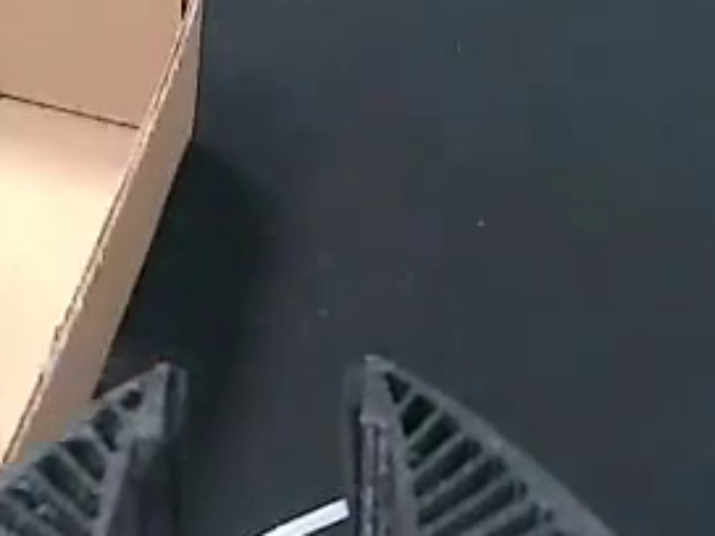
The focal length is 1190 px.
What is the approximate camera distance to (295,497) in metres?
0.289

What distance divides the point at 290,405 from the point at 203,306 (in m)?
0.038

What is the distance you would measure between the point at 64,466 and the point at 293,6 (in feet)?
0.992

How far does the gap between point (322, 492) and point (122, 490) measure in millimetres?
184

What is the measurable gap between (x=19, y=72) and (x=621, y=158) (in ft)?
0.602

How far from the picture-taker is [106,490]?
11.2cm

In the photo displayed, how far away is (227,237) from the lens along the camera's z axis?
1.097 feet

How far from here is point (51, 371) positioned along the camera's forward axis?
23.3 cm

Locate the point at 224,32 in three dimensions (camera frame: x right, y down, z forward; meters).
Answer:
(-0.043, -0.077, 0.384)

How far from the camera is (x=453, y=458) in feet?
0.381

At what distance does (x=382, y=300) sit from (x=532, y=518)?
221 mm

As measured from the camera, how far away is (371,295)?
0.328 metres

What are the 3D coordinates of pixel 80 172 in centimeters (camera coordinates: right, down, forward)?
(-7.8, -2.7, 33.2)

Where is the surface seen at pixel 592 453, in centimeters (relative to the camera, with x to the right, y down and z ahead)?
(5.9, 4.7, 30.8)

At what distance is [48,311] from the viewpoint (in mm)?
305

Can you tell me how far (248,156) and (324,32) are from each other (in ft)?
0.202

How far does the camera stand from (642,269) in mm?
347

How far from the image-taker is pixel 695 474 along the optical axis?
0.309 m
